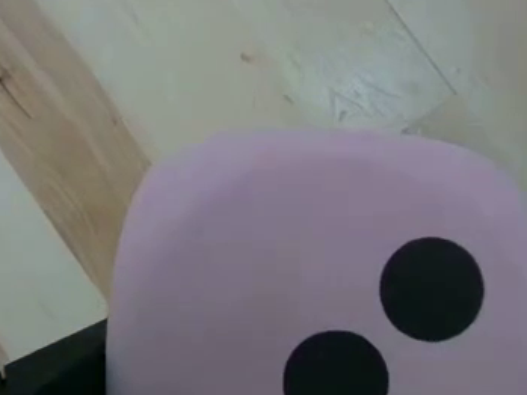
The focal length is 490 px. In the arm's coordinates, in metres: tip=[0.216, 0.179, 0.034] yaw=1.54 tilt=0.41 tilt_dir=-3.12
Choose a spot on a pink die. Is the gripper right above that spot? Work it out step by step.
Pink die: at (339, 344)
Spot straight below the gripper: (324, 331)
Gap right in the picture ≈ 0.000 m
Gap up in the picture ≈ 0.002 m
Picture right, in the arm's axes = (cos(yaw), sin(yaw)) = (cos(1.54), sin(1.54)) = (0.031, 1.000)
Picture up, in the arm's axes = (-sin(yaw), cos(yaw)) = (-1.000, 0.031)
Move = gap right · picture right + gap up · picture up = 0.000 · (0.031, 1.000) + 0.002 · (-1.000, 0.031) = (-0.002, 0.000) m
Goal = tip + move = (0.216, 0.179) + (-0.002, 0.000) = (0.214, 0.179) m
Distance to move = √((-0.002)² + 0.000²) = 0.002 m
Lined up (within 0.02 m)? 0.002 < 0.02, so yes
